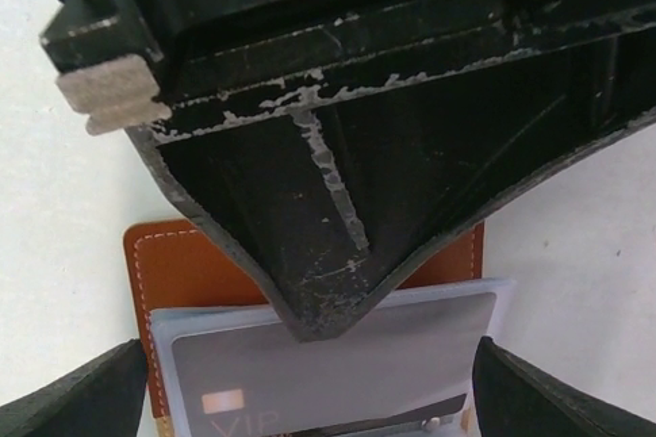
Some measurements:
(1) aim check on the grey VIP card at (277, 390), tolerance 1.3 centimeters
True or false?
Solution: false
